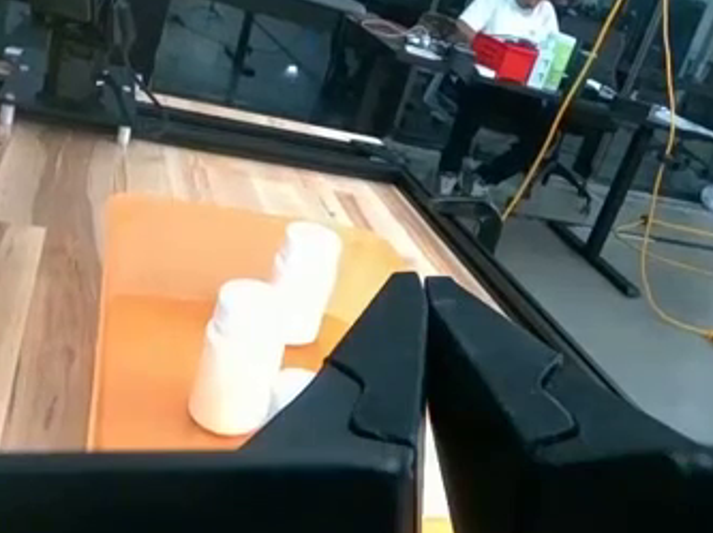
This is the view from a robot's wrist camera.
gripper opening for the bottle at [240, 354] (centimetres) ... 4
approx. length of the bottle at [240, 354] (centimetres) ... 8
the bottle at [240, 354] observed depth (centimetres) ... 34
